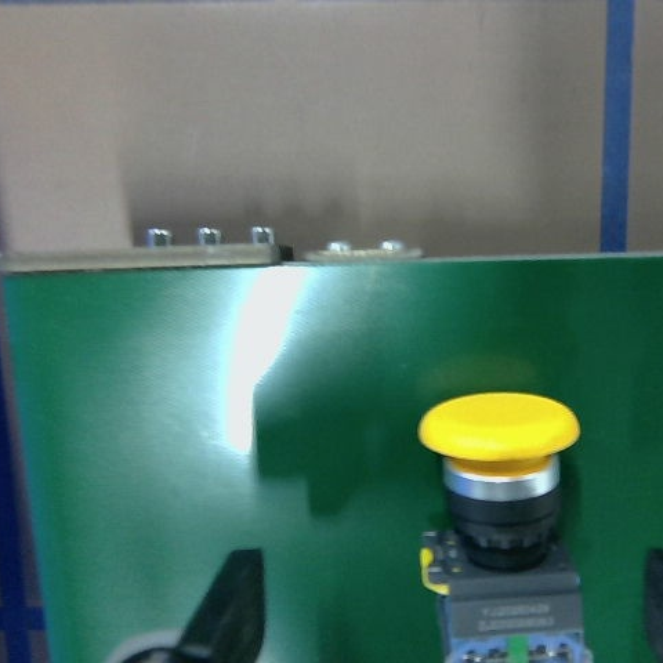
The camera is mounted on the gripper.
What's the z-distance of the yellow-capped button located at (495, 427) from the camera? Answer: 16.4 cm
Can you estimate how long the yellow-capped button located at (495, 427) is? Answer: 4.3 cm
